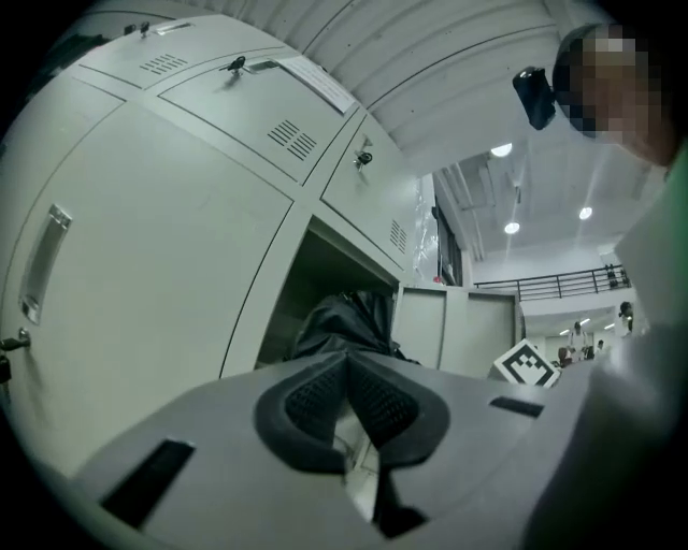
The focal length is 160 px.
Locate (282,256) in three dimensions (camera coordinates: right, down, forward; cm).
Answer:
(-7.2, -2.1, 17.8)

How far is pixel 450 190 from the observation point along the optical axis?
3836 mm

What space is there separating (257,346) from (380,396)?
130mm

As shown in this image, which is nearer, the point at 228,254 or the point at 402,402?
the point at 402,402

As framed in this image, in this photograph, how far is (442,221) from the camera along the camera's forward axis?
441.4 cm

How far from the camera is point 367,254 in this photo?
0.925ft

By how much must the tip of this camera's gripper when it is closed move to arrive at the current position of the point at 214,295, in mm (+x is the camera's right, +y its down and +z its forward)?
(-129, -33, 16)

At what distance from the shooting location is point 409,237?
0.407 metres

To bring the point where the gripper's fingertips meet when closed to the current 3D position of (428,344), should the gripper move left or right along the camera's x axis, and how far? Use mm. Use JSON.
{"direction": "right", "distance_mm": 156}

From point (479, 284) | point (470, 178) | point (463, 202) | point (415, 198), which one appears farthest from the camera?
point (479, 284)

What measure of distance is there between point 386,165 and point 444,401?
484 millimetres

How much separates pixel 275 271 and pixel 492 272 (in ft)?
23.568

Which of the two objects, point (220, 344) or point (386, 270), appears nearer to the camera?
point (220, 344)

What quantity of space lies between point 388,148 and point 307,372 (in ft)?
1.895

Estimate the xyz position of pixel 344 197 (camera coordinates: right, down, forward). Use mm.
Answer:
(-1, -130, 258)

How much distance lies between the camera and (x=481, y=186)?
3.418m

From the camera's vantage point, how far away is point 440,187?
365.0 centimetres

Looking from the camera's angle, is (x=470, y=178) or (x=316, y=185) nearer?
(x=316, y=185)

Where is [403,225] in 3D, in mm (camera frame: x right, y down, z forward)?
(151, -127, 394)

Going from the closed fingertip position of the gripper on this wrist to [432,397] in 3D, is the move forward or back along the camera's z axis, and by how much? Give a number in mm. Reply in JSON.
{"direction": "back", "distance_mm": 57}

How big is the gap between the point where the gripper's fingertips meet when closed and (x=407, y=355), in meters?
0.246

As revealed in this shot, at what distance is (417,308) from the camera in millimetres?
325

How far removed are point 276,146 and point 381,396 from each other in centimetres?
29.1

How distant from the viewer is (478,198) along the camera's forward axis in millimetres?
3642

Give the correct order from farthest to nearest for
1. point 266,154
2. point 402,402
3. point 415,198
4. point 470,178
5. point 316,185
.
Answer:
point 470,178
point 415,198
point 316,185
point 266,154
point 402,402

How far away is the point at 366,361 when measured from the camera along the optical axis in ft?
0.308

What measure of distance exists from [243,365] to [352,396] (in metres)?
0.112
